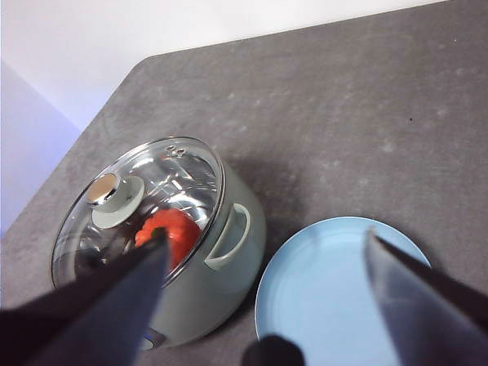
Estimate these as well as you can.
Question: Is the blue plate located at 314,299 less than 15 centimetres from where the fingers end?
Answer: Nope.

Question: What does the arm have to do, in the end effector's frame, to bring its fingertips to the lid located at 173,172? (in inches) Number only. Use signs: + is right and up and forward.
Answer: (-5.2, -4.7, 14.5)

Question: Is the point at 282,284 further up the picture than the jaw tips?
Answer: Nope.

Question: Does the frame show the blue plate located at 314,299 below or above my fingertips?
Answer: Below.

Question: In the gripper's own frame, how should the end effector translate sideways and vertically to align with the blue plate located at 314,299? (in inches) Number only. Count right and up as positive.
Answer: (2.2, -8.7)

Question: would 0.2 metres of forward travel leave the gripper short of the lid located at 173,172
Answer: Yep.

